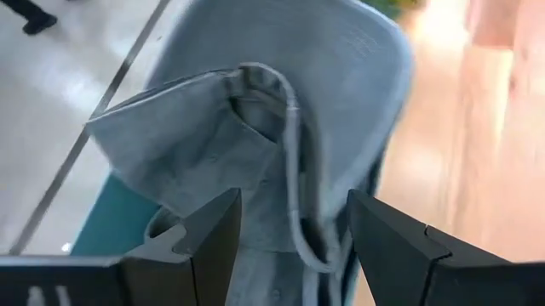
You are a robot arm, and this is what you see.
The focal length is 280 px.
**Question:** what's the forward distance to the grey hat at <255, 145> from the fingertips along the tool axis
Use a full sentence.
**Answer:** Moving straight along its axis, the tool tip reaches the level of the grey hat at <255, 145> after 5.0 inches.

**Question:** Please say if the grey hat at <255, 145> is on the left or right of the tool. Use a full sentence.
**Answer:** Relative to the gripper, the grey hat at <255, 145> is on the left.

